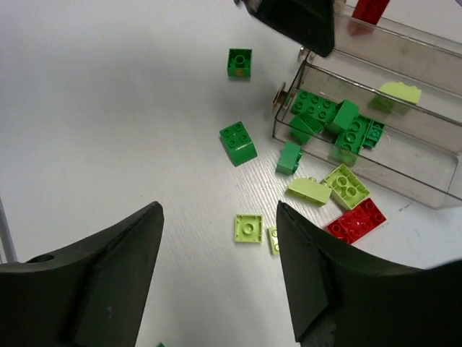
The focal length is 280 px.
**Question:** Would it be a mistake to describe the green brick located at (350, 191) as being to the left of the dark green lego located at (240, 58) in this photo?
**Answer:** Yes

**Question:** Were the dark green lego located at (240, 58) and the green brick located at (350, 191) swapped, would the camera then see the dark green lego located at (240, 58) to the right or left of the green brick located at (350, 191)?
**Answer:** Right

